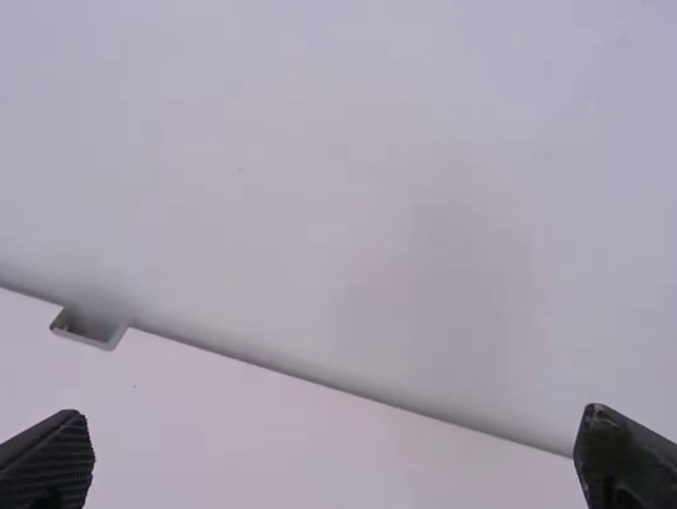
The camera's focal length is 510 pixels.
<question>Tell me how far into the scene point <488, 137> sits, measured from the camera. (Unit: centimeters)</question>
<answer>33.1 cm.</answer>
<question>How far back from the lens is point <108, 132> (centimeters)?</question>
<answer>38.1 cm.</answer>
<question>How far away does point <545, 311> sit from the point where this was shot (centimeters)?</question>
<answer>41.5 cm.</answer>
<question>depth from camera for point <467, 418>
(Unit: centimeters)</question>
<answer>52.0 cm.</answer>
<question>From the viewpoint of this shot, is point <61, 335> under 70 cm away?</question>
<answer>Yes.</answer>
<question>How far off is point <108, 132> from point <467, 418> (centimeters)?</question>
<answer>42.8 cm.</answer>
